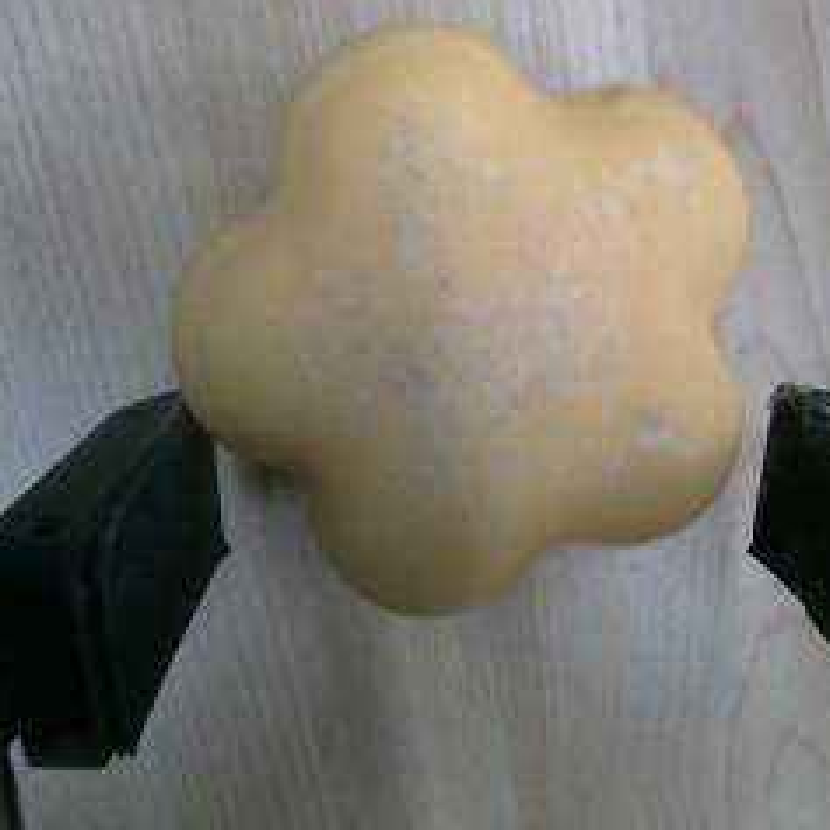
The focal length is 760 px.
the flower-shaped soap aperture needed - 5.7 centimeters
